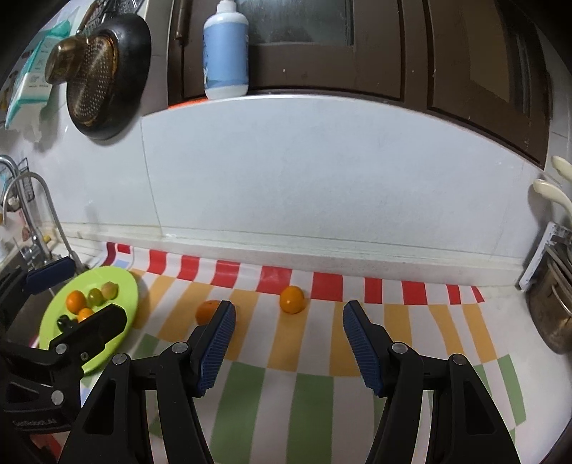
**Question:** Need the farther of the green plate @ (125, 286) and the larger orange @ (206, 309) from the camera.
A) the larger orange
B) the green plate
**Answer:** B)

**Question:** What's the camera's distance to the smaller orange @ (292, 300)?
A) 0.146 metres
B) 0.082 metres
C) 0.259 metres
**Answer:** C)

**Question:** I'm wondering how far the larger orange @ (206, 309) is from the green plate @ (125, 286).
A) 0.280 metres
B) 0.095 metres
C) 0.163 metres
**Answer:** C)

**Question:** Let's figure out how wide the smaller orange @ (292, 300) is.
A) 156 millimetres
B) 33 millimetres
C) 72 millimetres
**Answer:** B)

